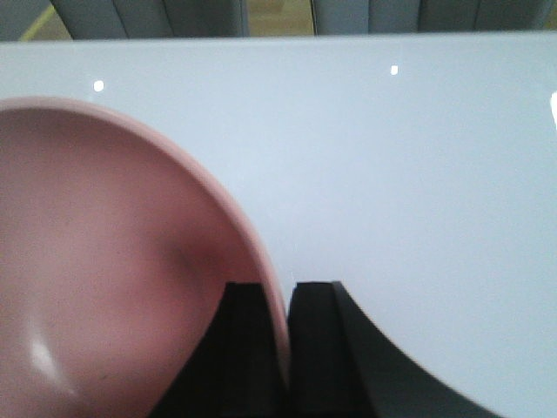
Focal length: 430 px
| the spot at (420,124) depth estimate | 45.9 cm |
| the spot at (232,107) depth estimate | 51.2 cm |
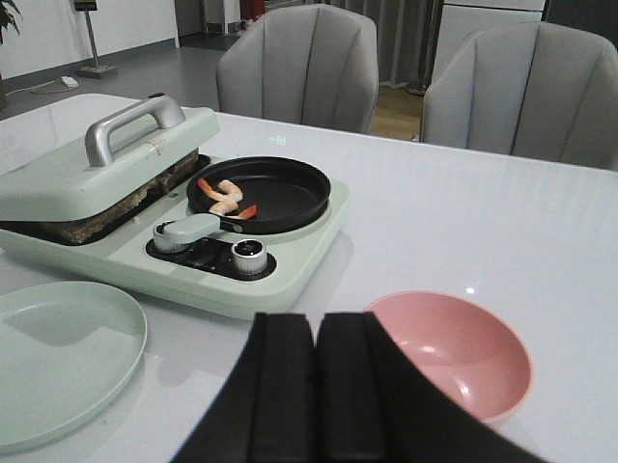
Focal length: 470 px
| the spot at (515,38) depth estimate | 119.3 cm |
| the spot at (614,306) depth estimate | 49.9 cm |
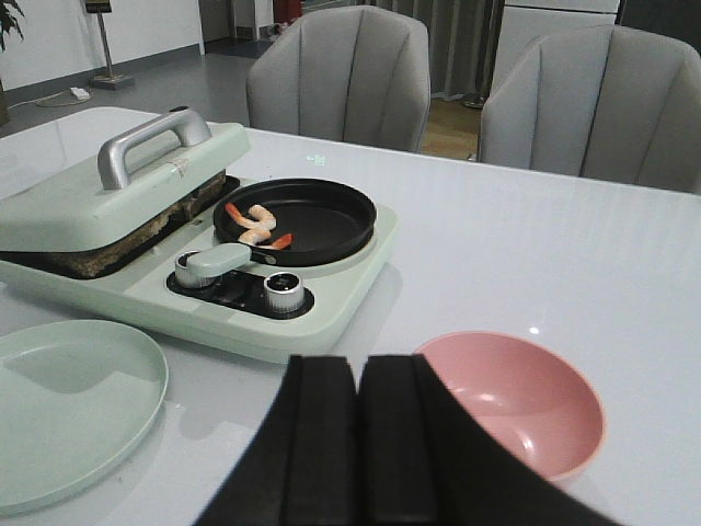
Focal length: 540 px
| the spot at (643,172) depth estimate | 116.6 cm |
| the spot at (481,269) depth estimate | 60.8 cm |
